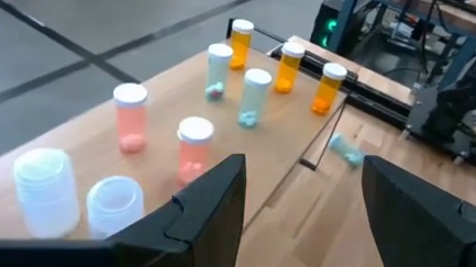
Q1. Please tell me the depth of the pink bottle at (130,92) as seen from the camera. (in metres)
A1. 0.291

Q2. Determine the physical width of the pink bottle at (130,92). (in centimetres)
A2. 2.2

